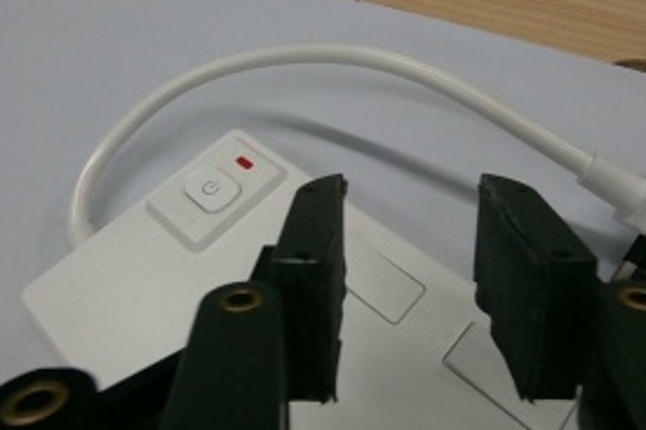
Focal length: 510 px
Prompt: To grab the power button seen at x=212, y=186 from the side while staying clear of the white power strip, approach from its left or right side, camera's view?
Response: Left

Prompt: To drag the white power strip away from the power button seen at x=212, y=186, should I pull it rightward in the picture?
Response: Yes

